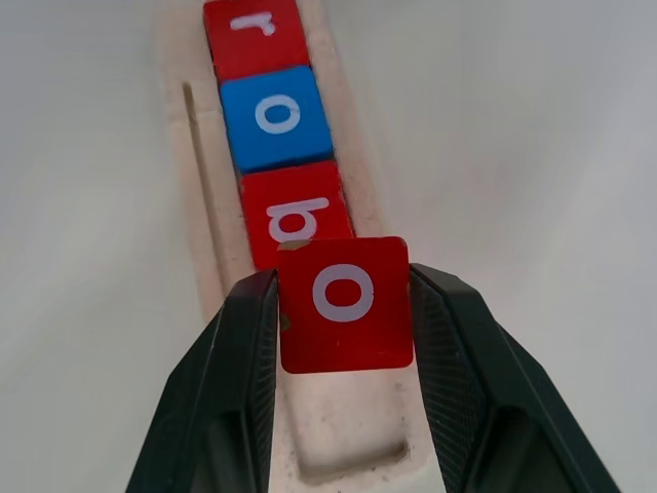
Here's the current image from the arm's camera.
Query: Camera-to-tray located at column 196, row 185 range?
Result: 12.9 cm.
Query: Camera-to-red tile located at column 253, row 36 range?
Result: 12.8 cm.
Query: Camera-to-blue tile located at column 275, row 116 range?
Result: 12.3 cm.
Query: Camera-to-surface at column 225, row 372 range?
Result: 6.3 cm.
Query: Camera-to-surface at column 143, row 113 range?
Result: 14.7 cm.
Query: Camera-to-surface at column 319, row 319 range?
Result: 9.5 cm.
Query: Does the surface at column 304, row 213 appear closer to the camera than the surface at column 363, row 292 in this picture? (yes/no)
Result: No.
